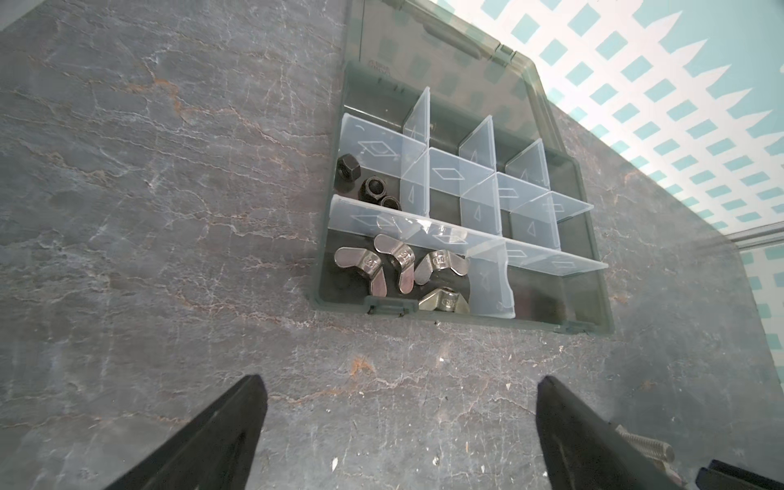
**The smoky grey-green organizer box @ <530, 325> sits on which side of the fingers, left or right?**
Right

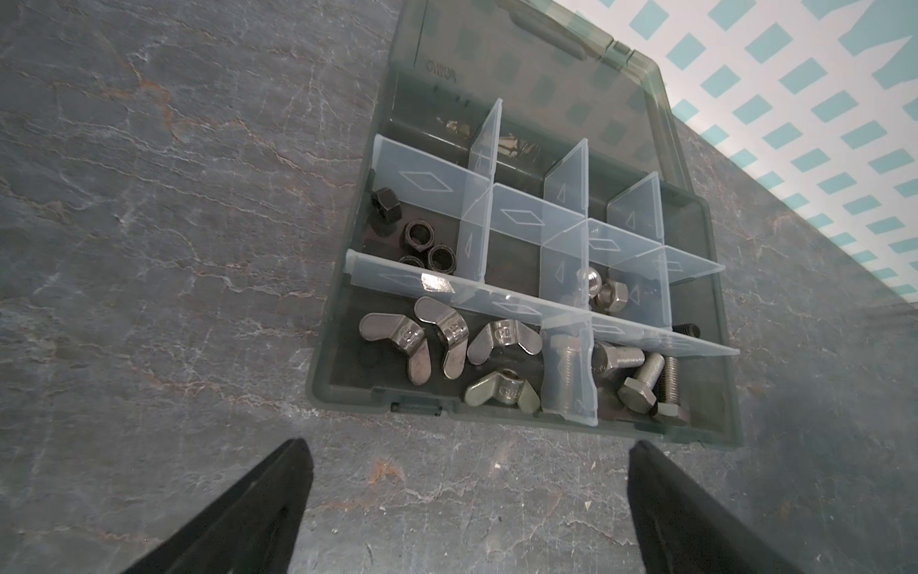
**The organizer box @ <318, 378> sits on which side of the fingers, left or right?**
Left

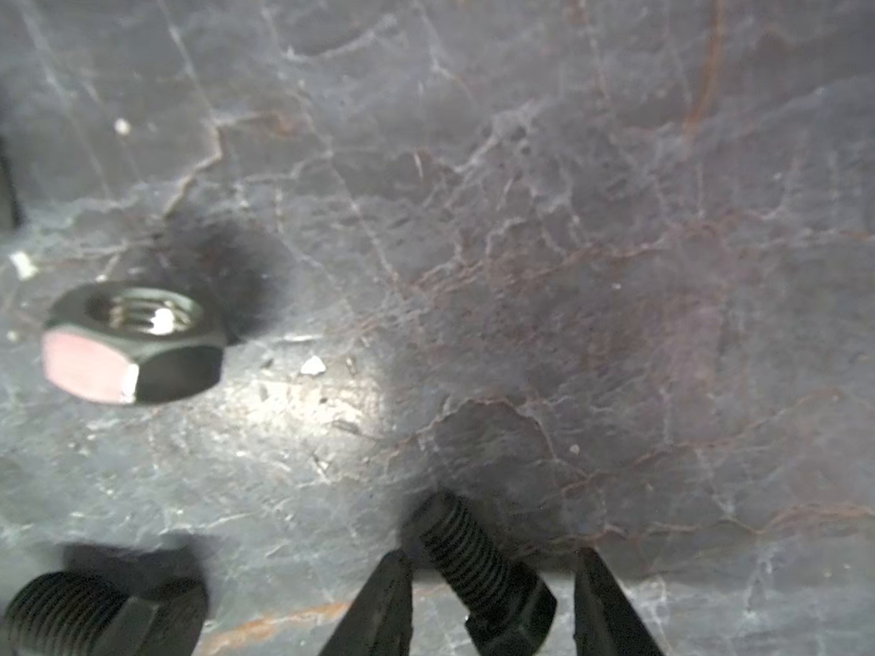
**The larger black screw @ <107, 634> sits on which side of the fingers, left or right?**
Left

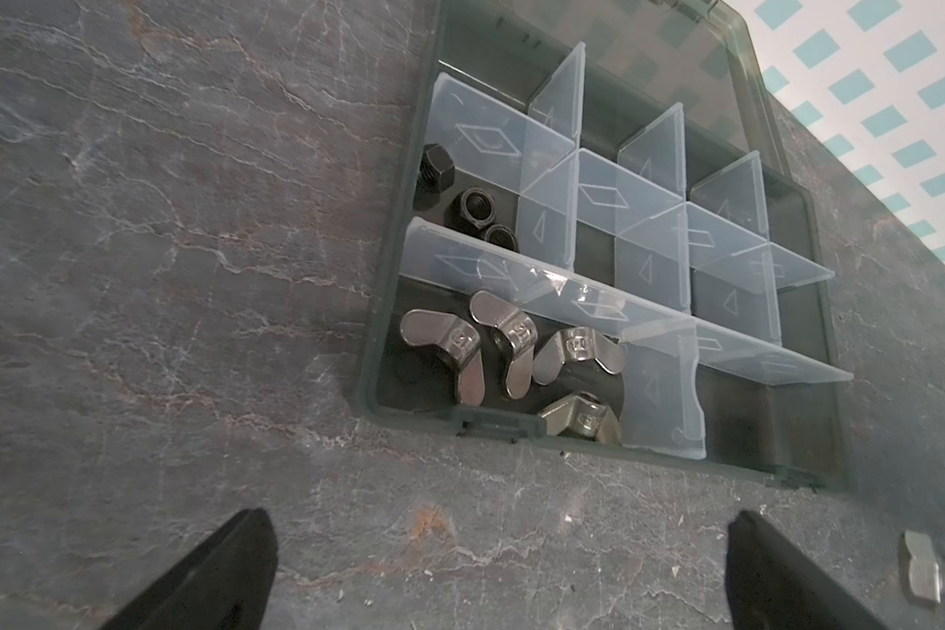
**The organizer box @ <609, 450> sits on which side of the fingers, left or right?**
Right

